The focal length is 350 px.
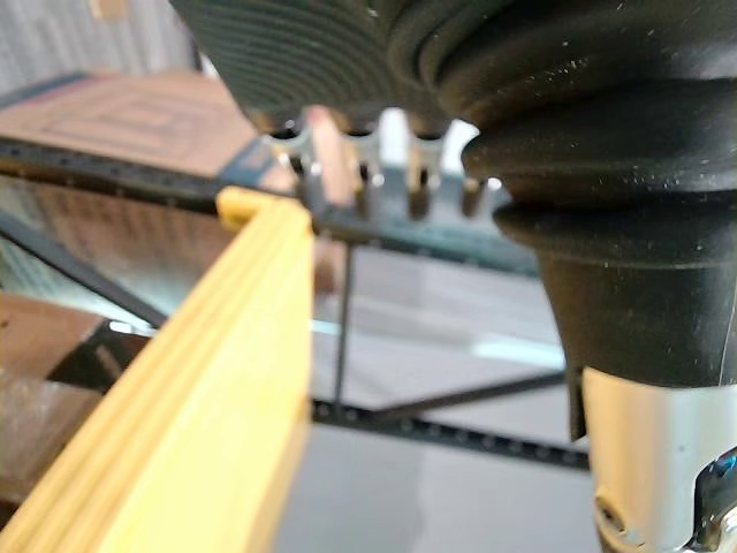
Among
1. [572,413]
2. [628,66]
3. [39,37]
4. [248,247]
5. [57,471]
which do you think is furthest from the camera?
[39,37]

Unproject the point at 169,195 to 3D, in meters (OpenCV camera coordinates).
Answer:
(-0.224, -0.100, 0.374)

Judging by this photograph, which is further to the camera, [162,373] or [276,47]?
[162,373]

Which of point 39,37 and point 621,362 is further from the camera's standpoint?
point 39,37

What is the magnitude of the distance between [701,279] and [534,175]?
35 millimetres

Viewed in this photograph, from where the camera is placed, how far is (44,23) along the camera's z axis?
691mm

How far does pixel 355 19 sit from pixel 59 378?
1.539 ft

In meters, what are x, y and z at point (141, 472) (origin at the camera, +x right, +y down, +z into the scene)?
(-0.120, 0.093, 0.177)

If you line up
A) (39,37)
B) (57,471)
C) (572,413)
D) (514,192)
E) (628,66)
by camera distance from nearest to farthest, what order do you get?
(628,66), (514,192), (572,413), (57,471), (39,37)

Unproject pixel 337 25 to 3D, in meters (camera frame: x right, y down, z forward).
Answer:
(-0.008, -0.051, 0.067)

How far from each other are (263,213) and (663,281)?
0.359 meters

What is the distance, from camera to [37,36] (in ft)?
2.244

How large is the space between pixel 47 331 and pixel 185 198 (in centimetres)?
21.3

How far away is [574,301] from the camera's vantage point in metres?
0.077

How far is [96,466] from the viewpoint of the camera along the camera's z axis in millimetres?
176

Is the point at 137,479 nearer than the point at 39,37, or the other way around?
the point at 137,479

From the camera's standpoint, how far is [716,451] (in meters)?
0.076

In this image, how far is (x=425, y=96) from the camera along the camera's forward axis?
0.250 feet

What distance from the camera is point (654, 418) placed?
7.7 cm

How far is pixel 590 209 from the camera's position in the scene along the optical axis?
0.063 metres

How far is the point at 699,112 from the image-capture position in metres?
0.047

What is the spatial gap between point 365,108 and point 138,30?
1.242 metres

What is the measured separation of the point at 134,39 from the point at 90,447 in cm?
116.1
